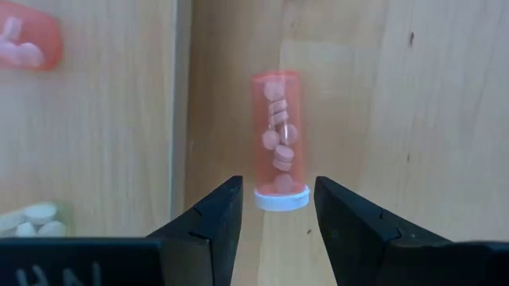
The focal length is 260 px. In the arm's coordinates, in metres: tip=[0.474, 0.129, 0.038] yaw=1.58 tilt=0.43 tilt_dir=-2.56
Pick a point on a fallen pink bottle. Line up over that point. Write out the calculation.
Fallen pink bottle: pixel (280, 143)
Spot straight below the gripper: (288, 182)
Error right in the picture ≈ -0.004 m
Error up in the picture ≈ 0.020 m
Picture right, in the arm's axes = (cos(yaw), sin(yaw)) = (cos(1.58), sin(1.58)) = (-0.009, 1.000)
Picture up, in the arm's axes = (-sin(yaw), cos(yaw)) = (-1.000, -0.009)
Move = error right × picture right + error up × picture up = -0.004 × (-0.009, 1.000) + 0.020 × (-1.000, -0.009) = (-0.020, -0.004) m
New position = tip + move = (0.474, 0.129) + (-0.020, -0.004) = (0.454, 0.125) m
Distance to move = √((-0.020)² + (-0.004)²) = 0.02040 m
Lined up to begin with (within 0.02 m)? 0.02040 ≥ 0.02, so no
